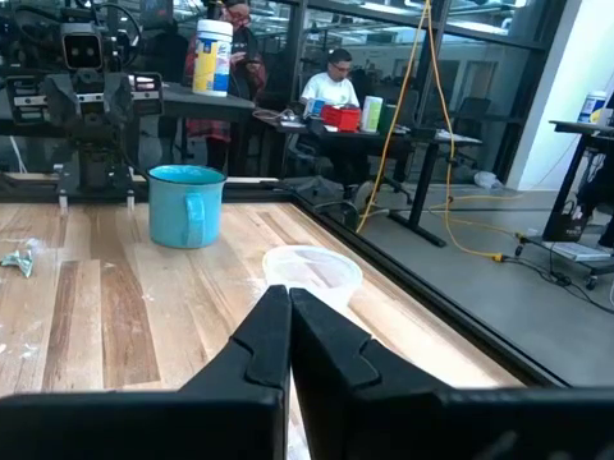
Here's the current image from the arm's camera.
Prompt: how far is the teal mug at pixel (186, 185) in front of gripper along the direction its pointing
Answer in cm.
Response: Close to 42.2 cm.

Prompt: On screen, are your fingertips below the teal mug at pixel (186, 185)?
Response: Yes.

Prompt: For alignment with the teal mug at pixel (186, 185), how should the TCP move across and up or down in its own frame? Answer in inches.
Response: It's 3.9 in left and 3.0 in down.

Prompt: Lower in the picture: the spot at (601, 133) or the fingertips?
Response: The fingertips are lower in the picture.

